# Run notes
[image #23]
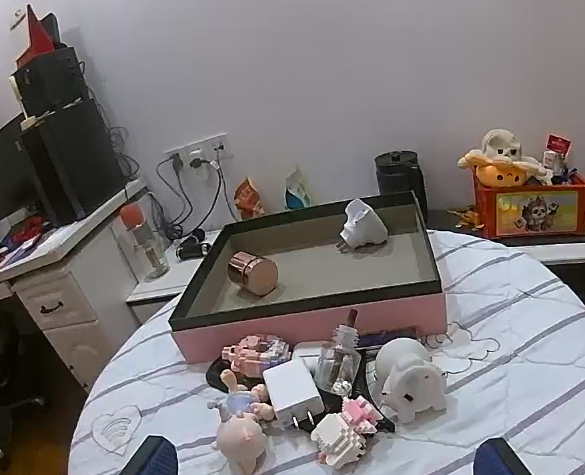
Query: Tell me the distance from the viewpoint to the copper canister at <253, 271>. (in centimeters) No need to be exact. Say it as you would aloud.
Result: Fifty centimetres.
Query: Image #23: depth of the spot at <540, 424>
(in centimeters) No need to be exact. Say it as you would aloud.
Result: Twenty-five centimetres.
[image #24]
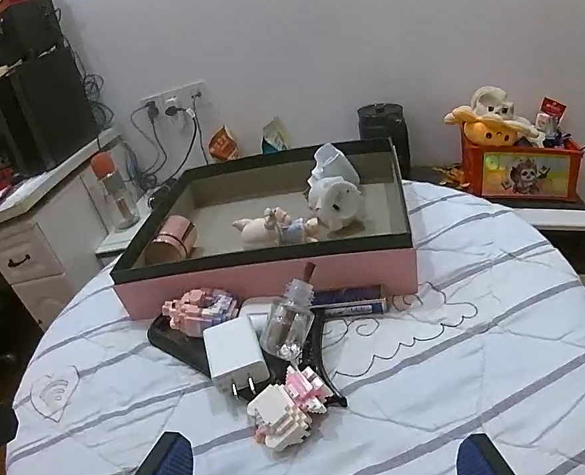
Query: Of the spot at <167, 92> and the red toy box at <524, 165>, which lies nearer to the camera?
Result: The red toy box at <524, 165>.
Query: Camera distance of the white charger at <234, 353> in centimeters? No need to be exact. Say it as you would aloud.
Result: Twenty-eight centimetres.
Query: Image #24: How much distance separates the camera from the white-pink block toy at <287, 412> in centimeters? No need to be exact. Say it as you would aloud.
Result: Twenty-four centimetres.
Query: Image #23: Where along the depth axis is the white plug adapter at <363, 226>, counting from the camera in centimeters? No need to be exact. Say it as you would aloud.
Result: Fifty-three centimetres.
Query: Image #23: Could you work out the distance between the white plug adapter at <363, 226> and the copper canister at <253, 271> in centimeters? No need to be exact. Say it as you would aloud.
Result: Fifteen centimetres.
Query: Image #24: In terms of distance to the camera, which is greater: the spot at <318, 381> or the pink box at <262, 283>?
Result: The pink box at <262, 283>.
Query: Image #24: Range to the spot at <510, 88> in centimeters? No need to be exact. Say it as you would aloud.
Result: One hundred eight centimetres.
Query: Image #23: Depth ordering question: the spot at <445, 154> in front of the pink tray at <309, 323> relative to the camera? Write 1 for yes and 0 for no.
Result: 0
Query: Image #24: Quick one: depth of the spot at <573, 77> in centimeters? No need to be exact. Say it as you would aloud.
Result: Ninety-nine centimetres.
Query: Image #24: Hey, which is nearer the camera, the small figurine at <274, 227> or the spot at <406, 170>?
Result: The small figurine at <274, 227>.
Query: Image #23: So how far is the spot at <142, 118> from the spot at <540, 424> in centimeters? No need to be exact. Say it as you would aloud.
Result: One hundred fifty centimetres.
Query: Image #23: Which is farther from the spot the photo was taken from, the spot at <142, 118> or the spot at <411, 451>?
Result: The spot at <142, 118>.
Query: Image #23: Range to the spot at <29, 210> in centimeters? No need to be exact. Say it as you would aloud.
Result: One hundred sixty centimetres.
